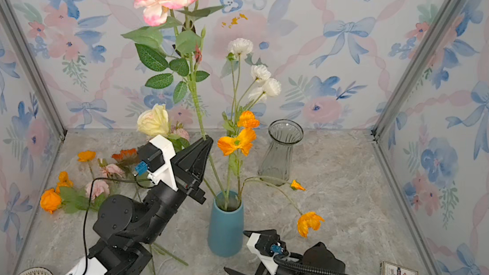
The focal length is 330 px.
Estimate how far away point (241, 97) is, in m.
0.754
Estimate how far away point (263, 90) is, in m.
0.773
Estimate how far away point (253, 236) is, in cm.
64.7
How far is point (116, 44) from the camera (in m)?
1.008
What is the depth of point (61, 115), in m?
1.222
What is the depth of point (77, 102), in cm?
117.3
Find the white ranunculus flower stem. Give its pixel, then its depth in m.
(260, 84), 0.769 m
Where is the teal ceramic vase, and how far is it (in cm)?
(227, 213), 77.4 cm
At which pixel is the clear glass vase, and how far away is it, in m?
(274, 167), 1.114 m
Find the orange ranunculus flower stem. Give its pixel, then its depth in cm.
(52, 199), 99.6 cm
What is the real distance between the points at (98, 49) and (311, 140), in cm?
79.1
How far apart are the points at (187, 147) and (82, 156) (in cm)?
66.7
